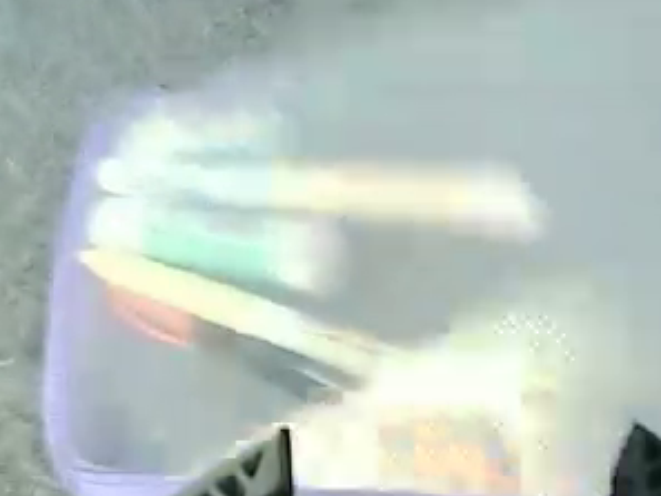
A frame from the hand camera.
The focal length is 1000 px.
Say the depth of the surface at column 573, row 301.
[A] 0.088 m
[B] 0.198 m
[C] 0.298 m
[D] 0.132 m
C
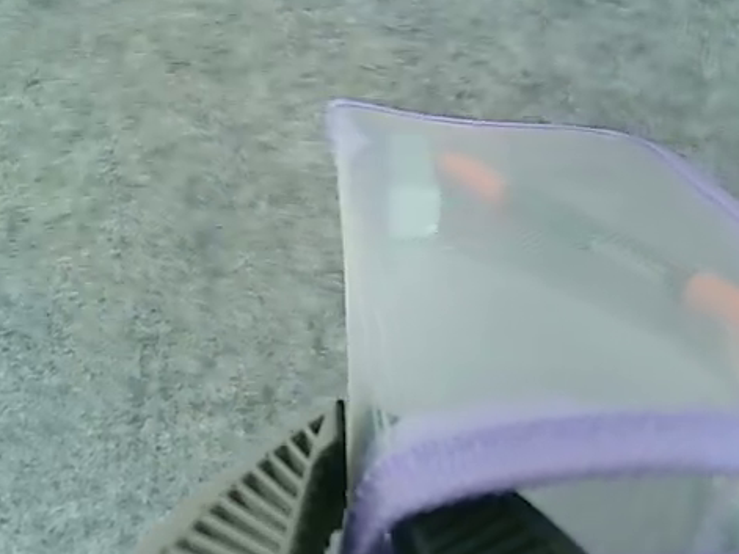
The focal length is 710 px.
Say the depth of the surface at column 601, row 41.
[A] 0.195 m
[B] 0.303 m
B
